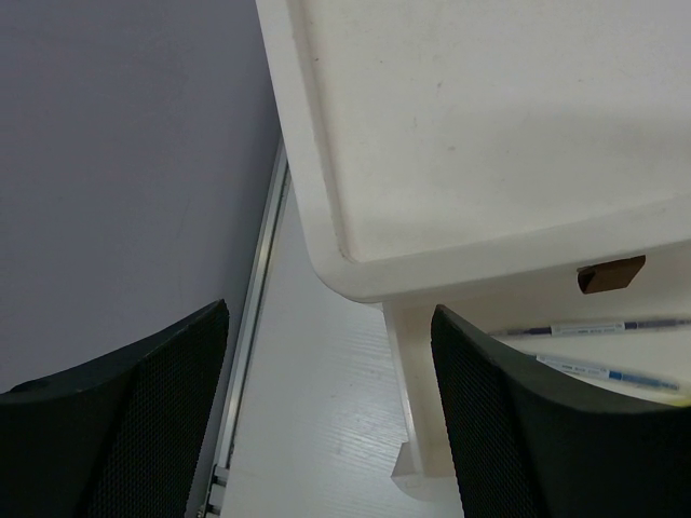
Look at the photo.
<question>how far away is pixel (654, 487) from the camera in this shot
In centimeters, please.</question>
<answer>~4.7 centimeters</answer>
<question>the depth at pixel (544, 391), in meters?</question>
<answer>~0.075 meters</answer>
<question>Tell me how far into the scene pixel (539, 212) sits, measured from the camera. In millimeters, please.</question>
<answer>~177 millimeters</answer>
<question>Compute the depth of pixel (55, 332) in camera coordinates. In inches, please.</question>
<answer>~10.6 inches</answer>
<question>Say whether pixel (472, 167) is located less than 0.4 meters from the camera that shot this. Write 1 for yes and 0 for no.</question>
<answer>1</answer>
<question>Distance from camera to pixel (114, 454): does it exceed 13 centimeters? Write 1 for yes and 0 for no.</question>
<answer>0</answer>
